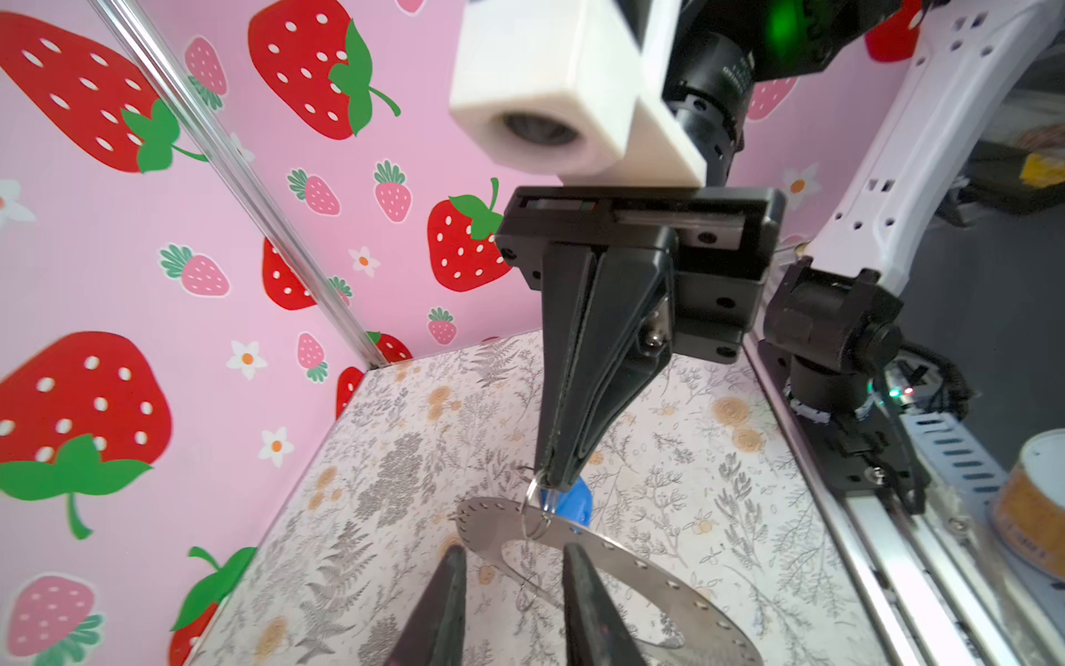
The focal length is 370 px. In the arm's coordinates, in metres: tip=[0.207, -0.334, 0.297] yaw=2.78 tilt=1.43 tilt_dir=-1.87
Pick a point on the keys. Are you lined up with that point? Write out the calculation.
Keys: pixel (578, 503)
Spot straight below the gripper: below the image
Gap right in the image ≈ 0.009 m
Gap up in the image ≈ 0.040 m
Image right, in the arm's axes = (cos(yaw), sin(yaw)) = (cos(2.78), sin(2.78)) = (-0.935, 0.354)
Image up, in the arm's axes = (-sin(yaw), cos(yaw)) = (-0.354, -0.935)
Move = gap right × image right + gap up × image up = 0.009 × (-0.935, 0.354) + 0.040 × (-0.354, -0.935) = (-0.023, -0.034) m
Goal = tip + move = (0.207, -0.334) + (-0.023, -0.034) = (0.184, -0.368) m
Length of the move = √((-0.023)² + (-0.034)²) = 0.041 m
Lined up (within 0.02 m)? 0.041 ≥ 0.02, so no
